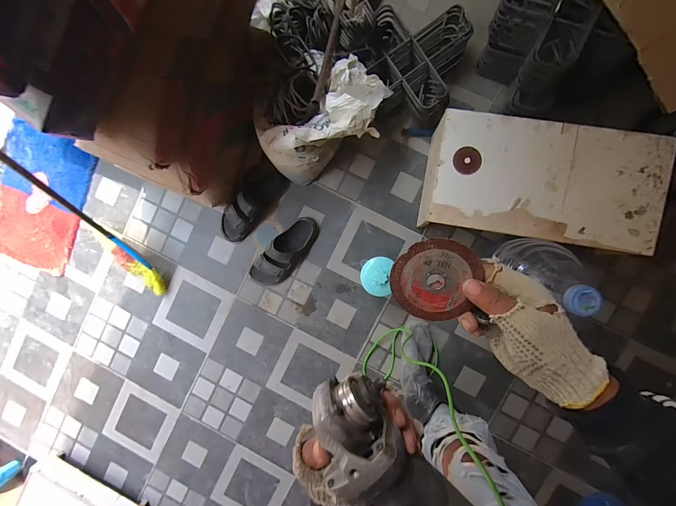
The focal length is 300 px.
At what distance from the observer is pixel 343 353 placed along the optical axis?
1113 millimetres

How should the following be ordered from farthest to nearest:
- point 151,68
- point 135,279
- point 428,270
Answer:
point 135,279 → point 151,68 → point 428,270

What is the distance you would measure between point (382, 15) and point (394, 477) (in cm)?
119.8

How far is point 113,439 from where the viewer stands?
127.0cm

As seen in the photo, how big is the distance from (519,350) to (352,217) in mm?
867

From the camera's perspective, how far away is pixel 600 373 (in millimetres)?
255

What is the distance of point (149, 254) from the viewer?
3.935ft

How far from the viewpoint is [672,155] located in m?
0.783

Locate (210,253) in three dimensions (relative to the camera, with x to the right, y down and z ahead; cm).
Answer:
(-49.5, 0.1, 116.7)

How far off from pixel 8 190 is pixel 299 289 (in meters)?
1.334

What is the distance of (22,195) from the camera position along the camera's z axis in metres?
1.268

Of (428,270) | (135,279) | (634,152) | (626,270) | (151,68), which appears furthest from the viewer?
(135,279)

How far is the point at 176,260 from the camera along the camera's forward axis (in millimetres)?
1182

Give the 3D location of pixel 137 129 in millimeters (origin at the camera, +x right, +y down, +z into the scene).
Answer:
(-456, -281, 687)

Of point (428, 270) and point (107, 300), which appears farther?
point (107, 300)

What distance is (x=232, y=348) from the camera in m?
1.169

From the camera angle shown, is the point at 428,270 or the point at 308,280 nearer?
the point at 428,270

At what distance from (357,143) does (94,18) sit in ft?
2.402

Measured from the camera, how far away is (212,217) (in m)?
1.153

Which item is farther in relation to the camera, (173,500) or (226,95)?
(173,500)

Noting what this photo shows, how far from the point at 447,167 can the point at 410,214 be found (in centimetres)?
24.9

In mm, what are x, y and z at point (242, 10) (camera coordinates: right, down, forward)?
(-242, -618, 766)

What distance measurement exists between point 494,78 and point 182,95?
0.962 metres
